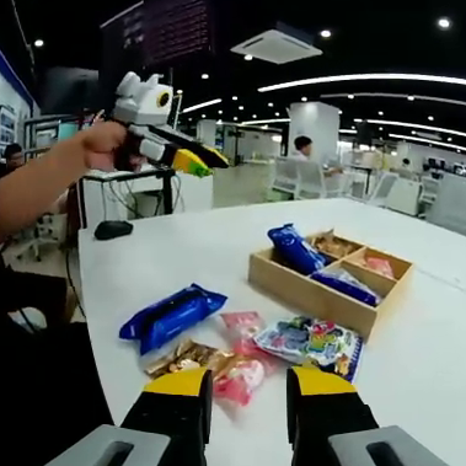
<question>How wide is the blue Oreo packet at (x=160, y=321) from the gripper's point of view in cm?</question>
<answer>3.8</answer>
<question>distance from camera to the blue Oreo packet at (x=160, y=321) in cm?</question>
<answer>23.5</answer>
